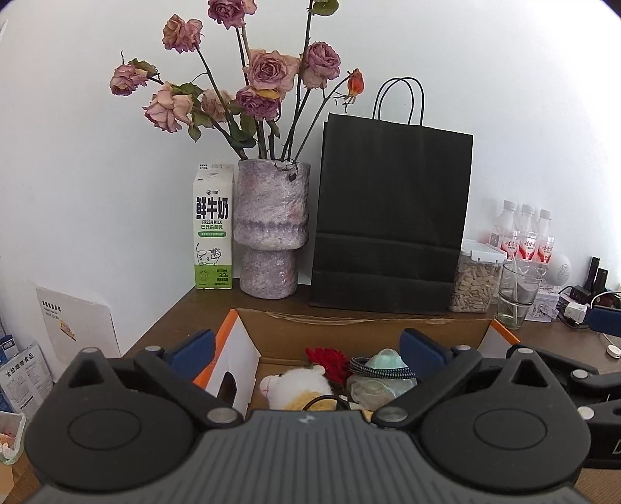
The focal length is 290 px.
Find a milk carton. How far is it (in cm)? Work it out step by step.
Location: (214, 229)
Edge pixels: (212, 289), (214, 163)
Span in the image = √((214 − 212)² + (289 − 163)²) = 126 px
Real span ≈ 23.9 cm
Distance from the camera = focal length × real span ÷ span in the image = 290 × 23.9 ÷ 126 = 55.0 cm
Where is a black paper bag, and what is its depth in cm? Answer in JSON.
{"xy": [392, 217], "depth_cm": 46.8}
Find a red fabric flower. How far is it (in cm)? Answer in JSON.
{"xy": [328, 361], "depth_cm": 28.4}
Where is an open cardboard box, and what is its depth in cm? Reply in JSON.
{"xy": [349, 333], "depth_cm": 32.7}
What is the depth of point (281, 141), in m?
0.483
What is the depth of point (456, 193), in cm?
43.6
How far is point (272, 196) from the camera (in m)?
0.457
